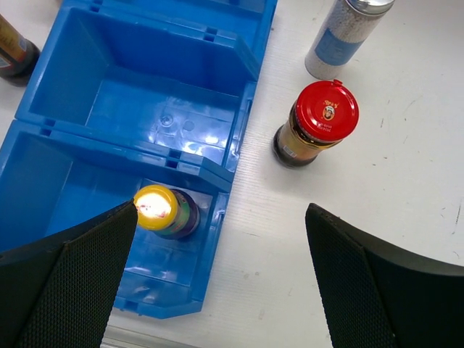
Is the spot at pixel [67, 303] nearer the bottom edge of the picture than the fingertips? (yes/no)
Yes.
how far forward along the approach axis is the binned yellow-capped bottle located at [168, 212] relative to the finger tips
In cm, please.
2.8 cm.
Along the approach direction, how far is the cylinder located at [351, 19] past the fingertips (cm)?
26.4 cm.
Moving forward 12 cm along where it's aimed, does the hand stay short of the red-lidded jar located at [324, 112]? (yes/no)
Yes.
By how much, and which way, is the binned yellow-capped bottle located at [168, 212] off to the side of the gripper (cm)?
Left: 4.0 cm.
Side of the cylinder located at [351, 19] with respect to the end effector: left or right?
Right.
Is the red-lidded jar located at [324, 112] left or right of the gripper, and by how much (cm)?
Right: 9.8 cm.
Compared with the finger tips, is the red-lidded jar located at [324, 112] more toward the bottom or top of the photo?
Top.
